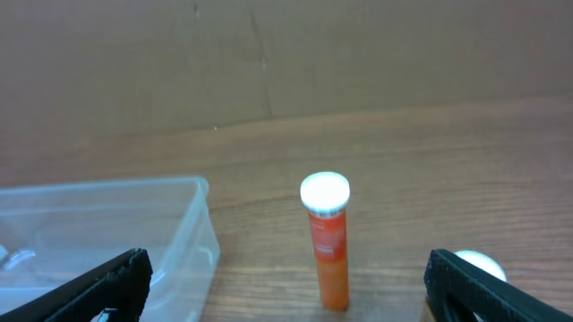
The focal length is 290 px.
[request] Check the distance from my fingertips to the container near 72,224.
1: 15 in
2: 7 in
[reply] 1
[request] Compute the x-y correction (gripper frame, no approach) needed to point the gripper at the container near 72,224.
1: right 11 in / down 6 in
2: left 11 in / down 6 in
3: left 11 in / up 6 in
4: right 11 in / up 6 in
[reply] 2
